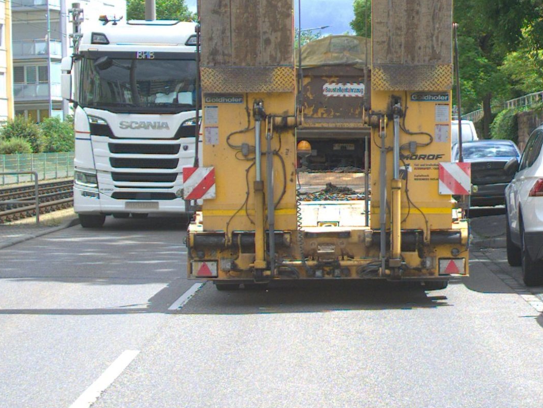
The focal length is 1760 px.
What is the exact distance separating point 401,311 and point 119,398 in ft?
18.2

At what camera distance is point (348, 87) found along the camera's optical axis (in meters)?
26.4

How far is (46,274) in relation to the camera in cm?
2028

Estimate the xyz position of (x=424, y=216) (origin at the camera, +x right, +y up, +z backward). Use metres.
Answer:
(1.34, -0.11, -15.32)

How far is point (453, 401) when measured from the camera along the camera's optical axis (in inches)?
409

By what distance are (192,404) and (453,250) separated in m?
5.56

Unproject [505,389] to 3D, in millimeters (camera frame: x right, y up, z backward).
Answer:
(1451, -1139, -10884)

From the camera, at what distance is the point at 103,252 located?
24.3m

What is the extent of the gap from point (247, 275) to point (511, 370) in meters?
4.35

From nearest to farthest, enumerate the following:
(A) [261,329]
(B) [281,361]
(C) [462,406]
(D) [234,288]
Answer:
(C) [462,406] < (B) [281,361] < (A) [261,329] < (D) [234,288]

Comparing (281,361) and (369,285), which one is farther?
(369,285)

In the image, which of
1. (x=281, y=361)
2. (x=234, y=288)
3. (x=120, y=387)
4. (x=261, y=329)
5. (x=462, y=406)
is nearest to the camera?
(x=462, y=406)

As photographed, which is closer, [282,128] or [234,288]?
[282,128]

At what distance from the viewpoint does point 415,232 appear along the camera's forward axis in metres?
15.3

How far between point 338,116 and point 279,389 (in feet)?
52.1

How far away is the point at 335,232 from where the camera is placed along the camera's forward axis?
52.0 ft

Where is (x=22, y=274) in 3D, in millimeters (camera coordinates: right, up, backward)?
(-2834, -794, -20304)

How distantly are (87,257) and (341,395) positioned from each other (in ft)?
42.1

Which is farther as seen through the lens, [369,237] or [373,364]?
[369,237]

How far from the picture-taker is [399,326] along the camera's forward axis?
14.5 m

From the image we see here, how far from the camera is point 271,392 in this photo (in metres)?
10.7

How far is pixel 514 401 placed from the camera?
1029 centimetres

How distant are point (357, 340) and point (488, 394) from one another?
293 centimetres
